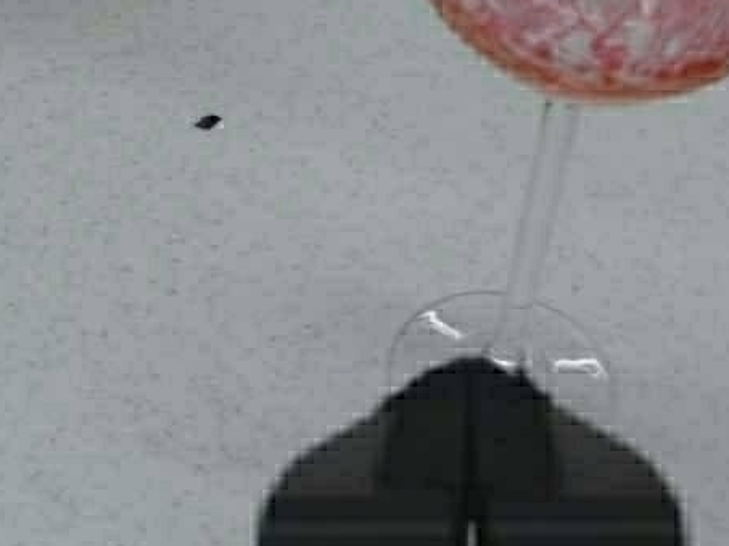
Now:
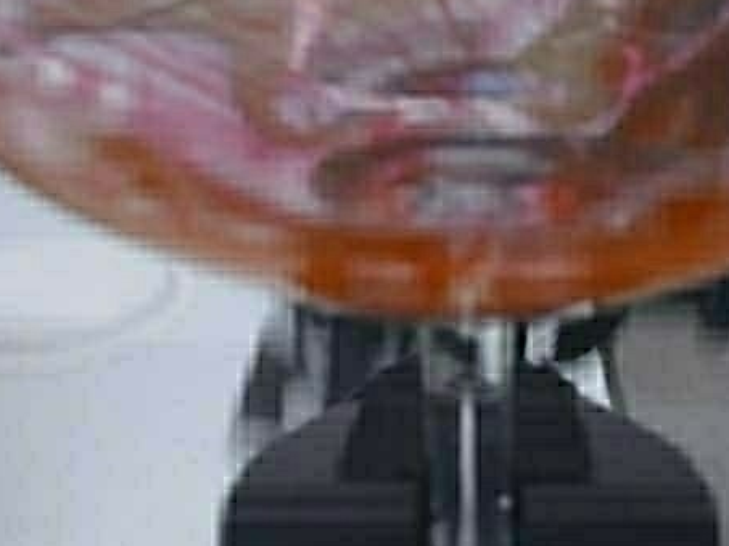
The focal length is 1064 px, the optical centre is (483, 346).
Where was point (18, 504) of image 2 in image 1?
out of view
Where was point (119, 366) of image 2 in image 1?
out of view
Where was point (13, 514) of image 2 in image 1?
out of view
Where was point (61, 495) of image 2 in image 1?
out of view
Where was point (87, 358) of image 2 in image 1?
out of view
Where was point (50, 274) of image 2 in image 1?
out of view
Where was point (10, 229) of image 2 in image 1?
out of view
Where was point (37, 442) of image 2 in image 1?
out of view
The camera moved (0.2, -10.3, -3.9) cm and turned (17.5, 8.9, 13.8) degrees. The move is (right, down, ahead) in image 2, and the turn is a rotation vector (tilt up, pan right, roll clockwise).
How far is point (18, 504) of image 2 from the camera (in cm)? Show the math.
Match in image 1: out of view, so can't triangulate
Depth by eye ≈ 57.6 cm
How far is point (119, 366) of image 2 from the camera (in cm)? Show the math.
Match in image 1: out of view, so can't triangulate
Depth by eye ≈ 70.7 cm
